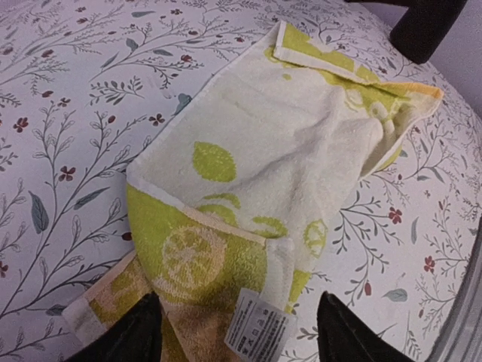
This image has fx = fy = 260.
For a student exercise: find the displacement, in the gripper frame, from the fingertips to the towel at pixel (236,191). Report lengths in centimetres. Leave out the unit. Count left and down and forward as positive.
(0.2, -0.4, 9.0)
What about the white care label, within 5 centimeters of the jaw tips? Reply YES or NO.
YES
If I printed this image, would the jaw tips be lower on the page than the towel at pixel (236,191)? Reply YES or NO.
YES
